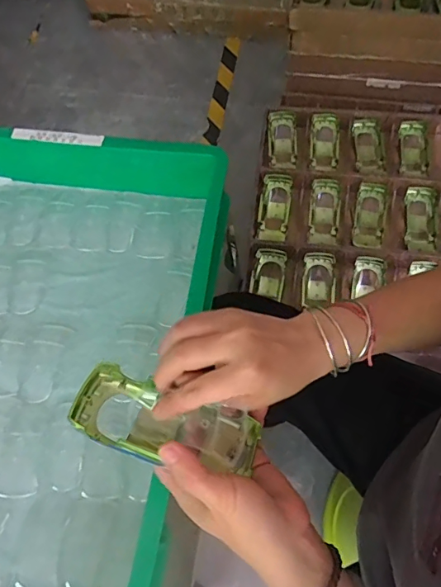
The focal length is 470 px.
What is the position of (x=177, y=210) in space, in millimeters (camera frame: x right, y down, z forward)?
(-47, -97, 552)

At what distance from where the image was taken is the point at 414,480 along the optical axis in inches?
12.62

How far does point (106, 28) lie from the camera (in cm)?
146.6

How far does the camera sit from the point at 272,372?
307 mm

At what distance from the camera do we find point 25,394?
48.5 cm

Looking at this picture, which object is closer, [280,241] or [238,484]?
[238,484]

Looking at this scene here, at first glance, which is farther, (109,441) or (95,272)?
(95,272)

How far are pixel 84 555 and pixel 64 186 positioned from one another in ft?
1.319

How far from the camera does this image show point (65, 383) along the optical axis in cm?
48.6

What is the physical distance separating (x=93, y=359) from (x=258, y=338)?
0.237 metres

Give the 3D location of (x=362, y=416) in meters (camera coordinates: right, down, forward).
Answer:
(0.174, 0.150, 0.550)

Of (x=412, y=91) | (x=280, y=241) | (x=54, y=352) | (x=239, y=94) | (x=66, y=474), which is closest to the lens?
(x=66, y=474)

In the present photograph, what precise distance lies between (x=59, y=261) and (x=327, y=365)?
341mm

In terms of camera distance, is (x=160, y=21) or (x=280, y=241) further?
(x=160, y=21)

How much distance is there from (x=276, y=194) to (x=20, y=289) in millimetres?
458

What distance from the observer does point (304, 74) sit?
3.007 feet

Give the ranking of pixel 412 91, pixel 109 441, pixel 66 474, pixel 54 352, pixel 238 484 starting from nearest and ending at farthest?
pixel 238 484, pixel 109 441, pixel 66 474, pixel 54 352, pixel 412 91

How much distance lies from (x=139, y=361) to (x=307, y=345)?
0.213 meters

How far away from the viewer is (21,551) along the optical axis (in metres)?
0.428

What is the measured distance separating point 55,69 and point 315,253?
3.649 feet

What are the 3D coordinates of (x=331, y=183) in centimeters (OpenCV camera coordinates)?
(19.6, -19.2, 80.2)

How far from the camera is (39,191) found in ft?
1.919

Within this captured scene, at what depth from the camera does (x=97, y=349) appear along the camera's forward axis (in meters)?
0.497
